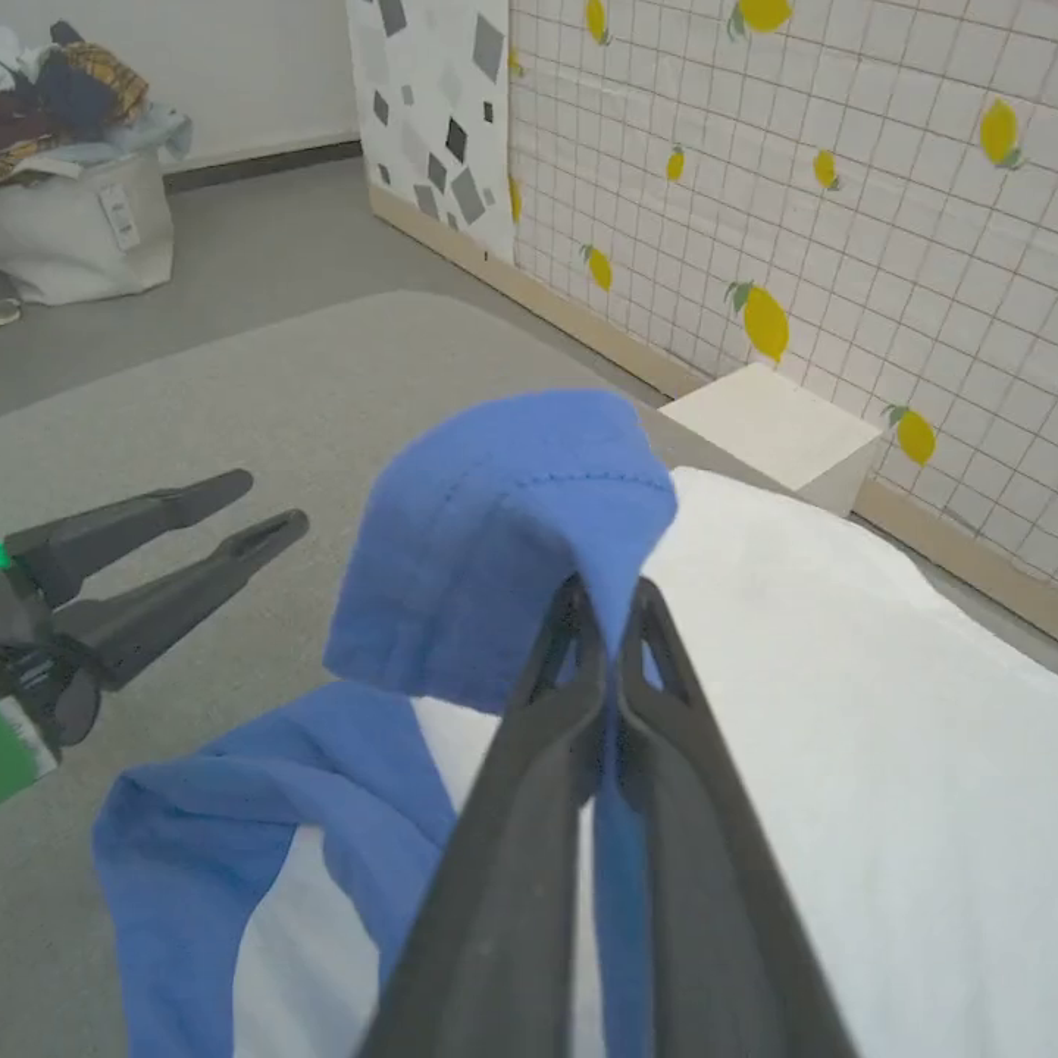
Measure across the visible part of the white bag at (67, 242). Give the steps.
Actual size ≈ 24.7 cm
Edges: (57, 166), (76, 300)
Apparent size = sqrt((76 - 57)^2 + (300 - 166)^2) = 135 px
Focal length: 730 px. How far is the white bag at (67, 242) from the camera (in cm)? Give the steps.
Distance from the camera = focal length * actual size / apparent size = 730 * 24.7 / 135 = 133.6 cm
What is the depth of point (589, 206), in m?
1.182
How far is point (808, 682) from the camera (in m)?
0.367
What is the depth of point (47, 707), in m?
0.217
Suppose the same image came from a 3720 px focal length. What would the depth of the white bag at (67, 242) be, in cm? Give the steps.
Distance from the camera = focal length * actual size / apparent size = 3720 * 24.7 / 135 = 680.6 cm
